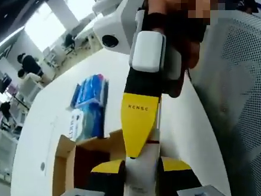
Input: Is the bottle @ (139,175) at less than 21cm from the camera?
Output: yes
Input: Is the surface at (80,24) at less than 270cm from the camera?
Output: no
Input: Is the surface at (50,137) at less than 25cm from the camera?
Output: no
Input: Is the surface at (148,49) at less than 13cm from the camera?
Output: yes
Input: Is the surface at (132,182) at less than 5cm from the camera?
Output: no
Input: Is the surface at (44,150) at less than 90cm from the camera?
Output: yes
